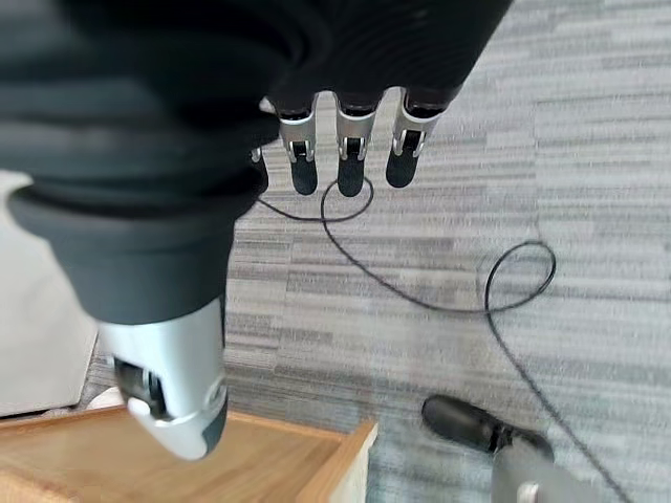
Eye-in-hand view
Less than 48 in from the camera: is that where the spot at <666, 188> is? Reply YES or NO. YES
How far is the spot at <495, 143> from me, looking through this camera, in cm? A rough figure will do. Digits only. 63
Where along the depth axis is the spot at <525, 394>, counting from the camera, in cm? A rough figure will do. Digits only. 53
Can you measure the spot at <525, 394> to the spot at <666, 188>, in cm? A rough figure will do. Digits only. 41
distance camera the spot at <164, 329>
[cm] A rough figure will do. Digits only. 6
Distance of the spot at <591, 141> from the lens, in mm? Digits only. 582
